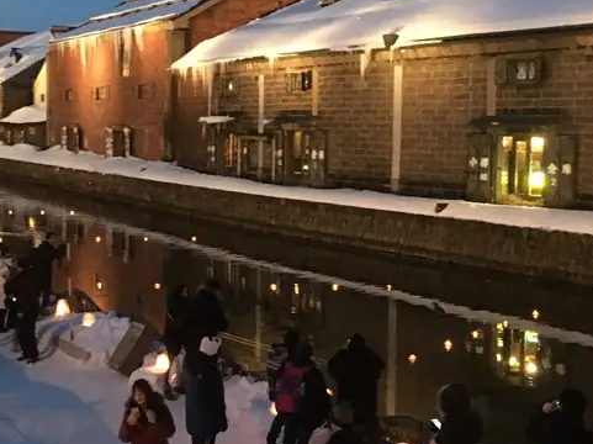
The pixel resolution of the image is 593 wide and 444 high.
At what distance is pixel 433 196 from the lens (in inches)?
983

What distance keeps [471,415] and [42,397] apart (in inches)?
205

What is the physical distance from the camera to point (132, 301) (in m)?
17.8

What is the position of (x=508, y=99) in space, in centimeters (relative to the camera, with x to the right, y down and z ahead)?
(562, -330, 2335)

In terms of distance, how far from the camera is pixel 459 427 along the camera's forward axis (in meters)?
6.36

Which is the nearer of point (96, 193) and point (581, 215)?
point (581, 215)

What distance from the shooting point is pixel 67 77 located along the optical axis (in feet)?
158

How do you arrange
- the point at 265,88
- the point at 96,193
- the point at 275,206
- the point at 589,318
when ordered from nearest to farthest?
the point at 589,318, the point at 275,206, the point at 265,88, the point at 96,193

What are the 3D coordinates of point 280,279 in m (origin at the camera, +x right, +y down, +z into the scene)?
(-0.40, 1.33, 19.92)

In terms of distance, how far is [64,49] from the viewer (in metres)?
48.6

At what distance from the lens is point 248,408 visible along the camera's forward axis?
30.0 feet

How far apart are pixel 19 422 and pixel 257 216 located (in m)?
18.9

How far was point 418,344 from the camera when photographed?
573 inches

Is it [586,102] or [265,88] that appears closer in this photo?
[586,102]

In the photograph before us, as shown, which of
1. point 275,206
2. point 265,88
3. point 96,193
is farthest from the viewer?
point 96,193

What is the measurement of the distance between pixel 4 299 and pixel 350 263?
11.0 m

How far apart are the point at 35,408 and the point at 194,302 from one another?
2.09 meters

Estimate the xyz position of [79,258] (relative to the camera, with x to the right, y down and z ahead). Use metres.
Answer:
(-5.90, 1.00, 22.59)

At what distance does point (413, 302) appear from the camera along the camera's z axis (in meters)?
17.8

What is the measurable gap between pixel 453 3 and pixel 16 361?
1913 centimetres

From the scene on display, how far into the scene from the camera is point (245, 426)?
29.1ft

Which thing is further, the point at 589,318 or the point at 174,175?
the point at 174,175

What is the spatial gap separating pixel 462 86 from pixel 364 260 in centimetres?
592
